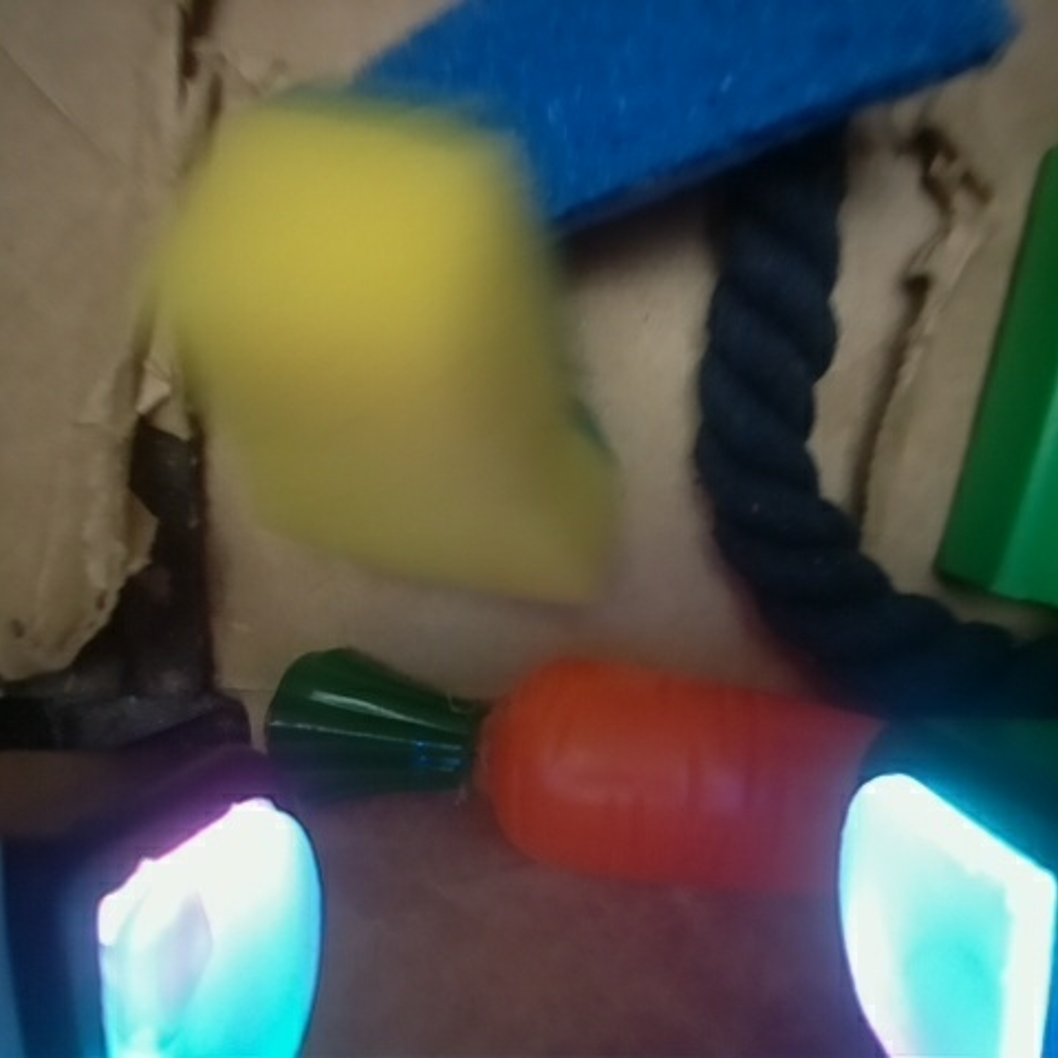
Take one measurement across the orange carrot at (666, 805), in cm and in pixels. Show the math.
Physical span ≈ 2.8 cm
Endpoints: (656, 883), (685, 675)
Span in the image = √((685 - 656)² + (883 - 675)²) = 210 px
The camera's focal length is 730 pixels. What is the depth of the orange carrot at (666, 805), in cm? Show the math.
Distance from the camera = focal length × physical span / span in the image = 730 × 2.8 / 210 = 9.7 cm
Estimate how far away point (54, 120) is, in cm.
9.9
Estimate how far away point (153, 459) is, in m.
0.10
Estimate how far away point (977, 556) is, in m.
0.10
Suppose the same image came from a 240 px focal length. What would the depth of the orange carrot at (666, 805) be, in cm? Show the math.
Distance from the camera = focal length × physical span / span in the image = 240 × 2.8 / 210 = 3.2 cm
